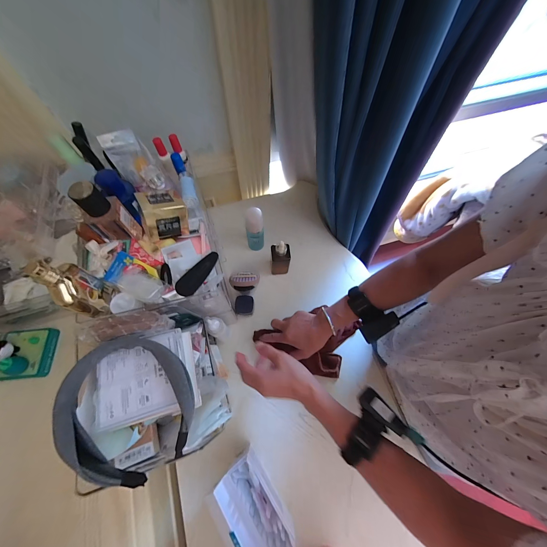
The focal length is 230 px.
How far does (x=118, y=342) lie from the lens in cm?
29.0

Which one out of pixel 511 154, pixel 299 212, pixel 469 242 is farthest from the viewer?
pixel 511 154

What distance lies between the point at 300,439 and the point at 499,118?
1485mm

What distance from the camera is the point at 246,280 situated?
51.2cm

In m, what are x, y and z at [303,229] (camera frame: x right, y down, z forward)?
(0.090, -0.131, 0.695)

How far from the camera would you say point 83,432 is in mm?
259

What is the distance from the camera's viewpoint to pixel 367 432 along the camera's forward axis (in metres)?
0.33

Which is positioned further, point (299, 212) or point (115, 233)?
point (299, 212)

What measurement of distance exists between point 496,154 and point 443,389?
4.674 ft

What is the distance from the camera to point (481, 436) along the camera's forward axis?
0.800 ft

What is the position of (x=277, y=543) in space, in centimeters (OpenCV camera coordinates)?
(0.6, 41.8, 36.3)

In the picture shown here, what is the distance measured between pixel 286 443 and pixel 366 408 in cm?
22.5

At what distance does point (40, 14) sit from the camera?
408 mm

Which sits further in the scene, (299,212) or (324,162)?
(299,212)

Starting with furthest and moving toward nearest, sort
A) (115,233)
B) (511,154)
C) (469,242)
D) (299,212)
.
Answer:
(511,154), (299,212), (115,233), (469,242)

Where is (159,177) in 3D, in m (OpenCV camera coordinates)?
(-0.190, -0.159, 0.389)

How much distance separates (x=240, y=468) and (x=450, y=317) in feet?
1.32

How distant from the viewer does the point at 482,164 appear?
119.4cm

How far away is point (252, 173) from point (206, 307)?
0.44 meters

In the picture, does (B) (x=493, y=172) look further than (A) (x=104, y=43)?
Yes

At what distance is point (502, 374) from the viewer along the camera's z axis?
0.683 feet

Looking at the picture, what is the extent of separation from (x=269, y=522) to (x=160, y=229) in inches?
19.27

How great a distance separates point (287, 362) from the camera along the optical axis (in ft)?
1.27
